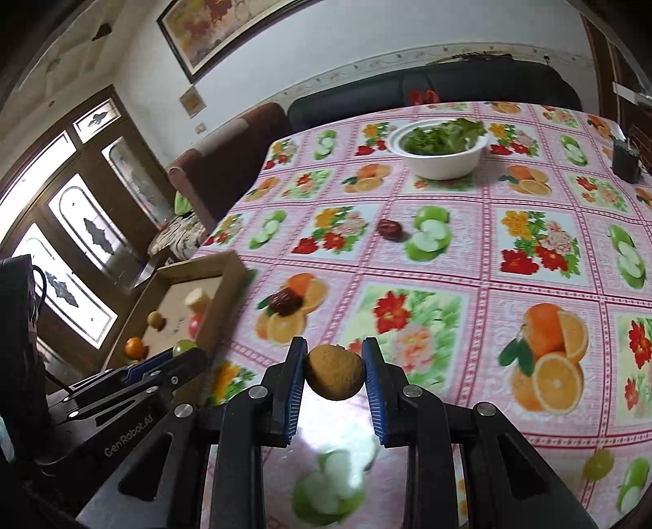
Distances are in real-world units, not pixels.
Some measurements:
what is distance between the spot at pixel (x=364, y=264) and the spot at pixel (x=519, y=279)
~15.6 centimetres

what is distance between the spot at pixel (x=287, y=486) and the spot at pixel (x=260, y=138)
~178.9 centimetres

what is distance between the spot at pixel (x=127, y=281) and the spot at pixel (x=262, y=267)
~314.0 centimetres

Which is the more distant of the spot at pixel (x=218, y=174) and the spot at pixel (x=260, y=138)?
the spot at pixel (x=260, y=138)

The spot at pixel (x=262, y=267) and the spot at pixel (x=519, y=279): which is further from the camera?
the spot at pixel (x=262, y=267)

